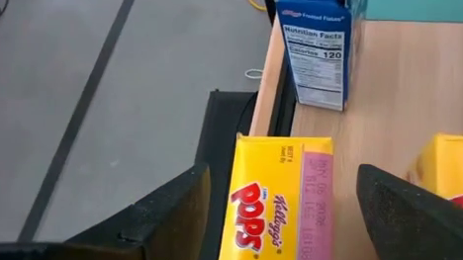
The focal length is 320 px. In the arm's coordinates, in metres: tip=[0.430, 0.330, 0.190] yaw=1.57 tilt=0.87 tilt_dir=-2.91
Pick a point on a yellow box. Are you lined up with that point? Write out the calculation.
Yellow box: at (276, 213)
Spot straight below the gripper: (291, 189)
Gap right in the picture ~ -0.006 m
Gap up in the picture ~ -0.009 m
Picture right, in the arm's axes = (cos(yaw), sin(yaw)) = (cos(1.57), sin(1.57)) = (0.001, 1.000)
Picture up, in the arm's axes = (-sin(yaw), cos(yaw)) = (-1.000, 0.001)
Move = gap right * picture right + gap up * picture up = -0.006 * (0.001, 1.000) + (-0.009) * (-1.000, 0.001) = (0.009, -0.006) m
New position = tip + move = (0.430, 0.330) + (0.009, -0.006) = (0.439, 0.324) m
Distance to move = sqrt(0.009**2 + (-0.006)**2) = 0.011 m
Lined up (within 0.02 m)? 0.011 < 0.02, so yes
